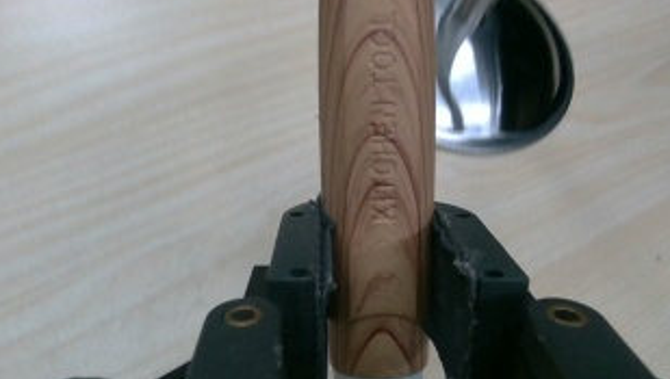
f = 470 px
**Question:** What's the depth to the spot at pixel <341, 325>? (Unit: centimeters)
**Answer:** That's 9.6 cm.

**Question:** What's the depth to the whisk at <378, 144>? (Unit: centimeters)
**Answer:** That's 9.2 cm.

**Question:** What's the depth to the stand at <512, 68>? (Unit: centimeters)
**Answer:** That's 27.1 cm.

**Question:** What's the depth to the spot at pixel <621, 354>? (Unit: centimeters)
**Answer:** That's 6.1 cm.

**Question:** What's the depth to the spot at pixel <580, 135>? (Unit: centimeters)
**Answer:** That's 26.3 cm.

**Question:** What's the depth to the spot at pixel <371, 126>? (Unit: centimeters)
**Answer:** That's 9.1 cm.

